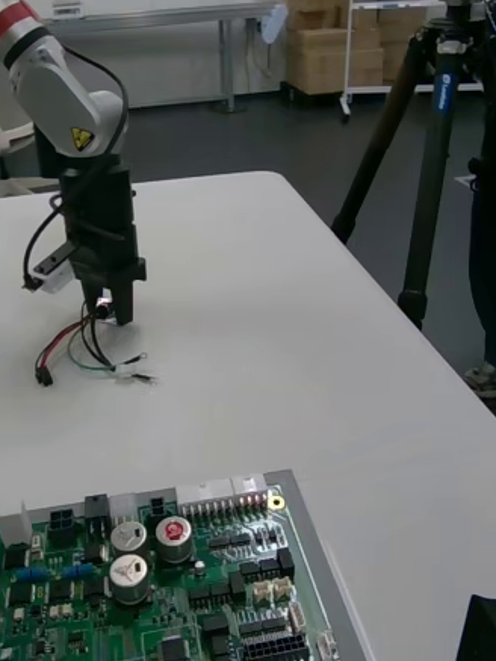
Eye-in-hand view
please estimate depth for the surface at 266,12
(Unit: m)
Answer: The surface at 266,12 has a depth from the camera of 4.527 meters.
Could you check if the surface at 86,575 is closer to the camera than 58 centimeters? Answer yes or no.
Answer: Yes
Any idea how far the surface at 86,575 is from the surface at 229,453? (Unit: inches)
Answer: A straight line from the surface at 86,575 to the surface at 229,453 would be 11.3 inches long.
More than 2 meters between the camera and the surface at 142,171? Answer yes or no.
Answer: Yes
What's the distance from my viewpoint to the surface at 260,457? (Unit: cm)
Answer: Relative to the camera, the surface at 260,457 sits at a depth of 56.2 centimeters.
